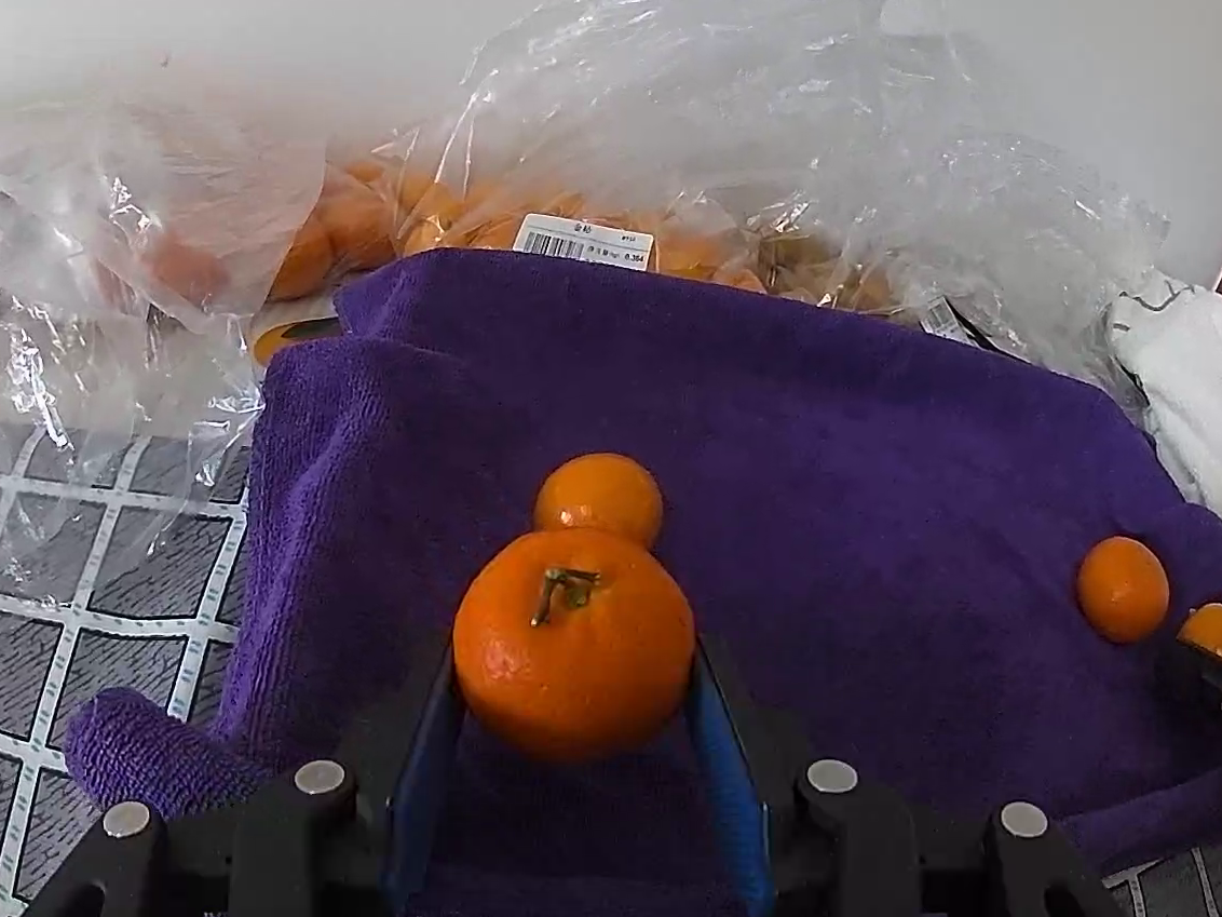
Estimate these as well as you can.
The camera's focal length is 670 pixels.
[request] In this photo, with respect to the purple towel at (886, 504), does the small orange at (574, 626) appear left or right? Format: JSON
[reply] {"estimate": "left"}
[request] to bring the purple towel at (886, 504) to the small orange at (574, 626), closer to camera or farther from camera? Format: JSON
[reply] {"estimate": "closer"}
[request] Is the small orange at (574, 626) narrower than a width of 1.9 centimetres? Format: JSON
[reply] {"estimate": false}
